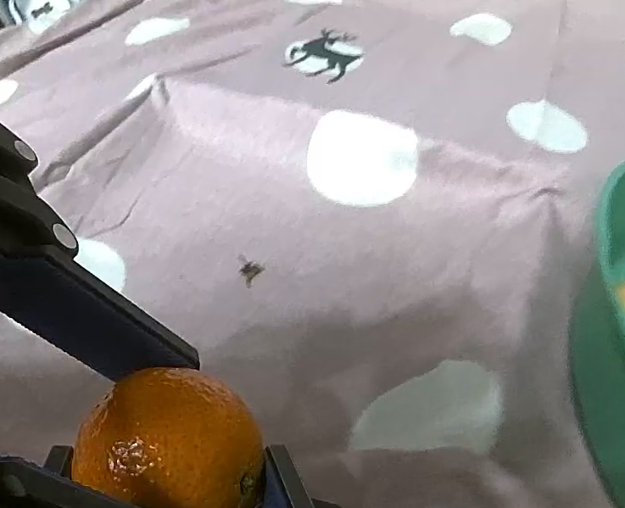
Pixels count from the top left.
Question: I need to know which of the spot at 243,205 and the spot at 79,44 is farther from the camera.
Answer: spot at 79,44

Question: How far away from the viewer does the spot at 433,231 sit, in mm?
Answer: 286

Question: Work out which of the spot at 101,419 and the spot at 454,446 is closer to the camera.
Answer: spot at 101,419

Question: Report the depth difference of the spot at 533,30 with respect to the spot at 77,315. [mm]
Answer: 388

